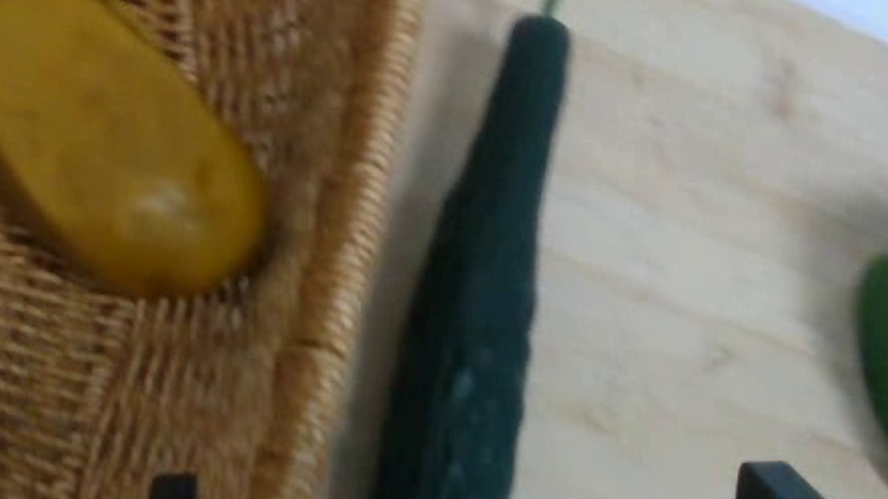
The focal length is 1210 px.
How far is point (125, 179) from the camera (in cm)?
28.6
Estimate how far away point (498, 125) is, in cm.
34.4
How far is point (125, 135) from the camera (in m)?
0.29
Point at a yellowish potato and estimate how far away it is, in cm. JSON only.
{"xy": [101, 127], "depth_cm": 28.9}
